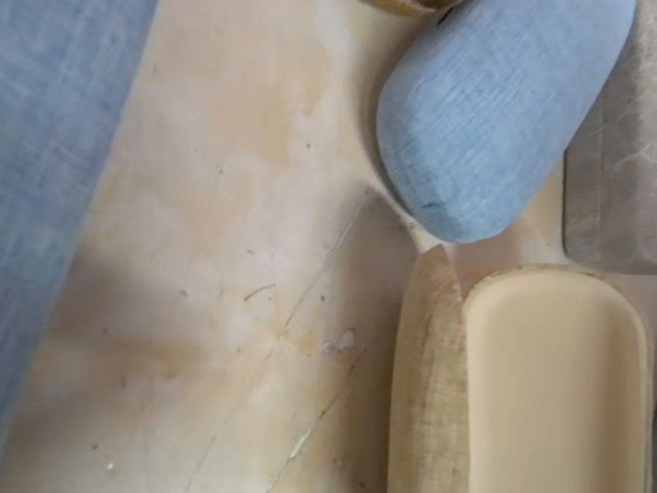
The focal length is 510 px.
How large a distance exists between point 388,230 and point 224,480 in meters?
0.089

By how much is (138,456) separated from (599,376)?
13.0cm

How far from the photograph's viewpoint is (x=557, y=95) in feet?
0.574

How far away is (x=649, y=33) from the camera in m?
0.232

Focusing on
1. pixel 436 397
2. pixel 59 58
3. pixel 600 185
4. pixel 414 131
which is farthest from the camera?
pixel 600 185

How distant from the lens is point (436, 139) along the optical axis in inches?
6.00

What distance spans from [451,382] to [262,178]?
0.072 metres

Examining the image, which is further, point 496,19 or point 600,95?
point 600,95

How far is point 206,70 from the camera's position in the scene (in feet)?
0.446

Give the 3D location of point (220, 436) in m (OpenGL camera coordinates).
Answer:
(-0.029, -0.047, -0.133)

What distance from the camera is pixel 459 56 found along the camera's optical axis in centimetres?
15.5

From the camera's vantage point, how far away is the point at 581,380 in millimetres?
154

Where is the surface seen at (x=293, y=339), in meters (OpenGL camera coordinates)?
(-0.010, -0.026, -0.149)

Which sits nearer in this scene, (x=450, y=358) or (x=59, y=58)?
(x=59, y=58)

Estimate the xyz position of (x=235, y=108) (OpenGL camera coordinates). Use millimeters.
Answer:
(-25, 35, -141)

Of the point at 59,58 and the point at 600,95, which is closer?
the point at 59,58

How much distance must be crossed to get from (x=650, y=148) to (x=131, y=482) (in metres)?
0.232

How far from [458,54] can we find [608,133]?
116 millimetres

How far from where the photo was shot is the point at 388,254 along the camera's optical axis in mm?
175

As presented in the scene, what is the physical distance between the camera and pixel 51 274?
0.085 m

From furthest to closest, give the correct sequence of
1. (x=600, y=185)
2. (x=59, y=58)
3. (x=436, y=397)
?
1. (x=600, y=185)
2. (x=436, y=397)
3. (x=59, y=58)

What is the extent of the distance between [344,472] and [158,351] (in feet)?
0.234

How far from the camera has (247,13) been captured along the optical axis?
14.5 cm
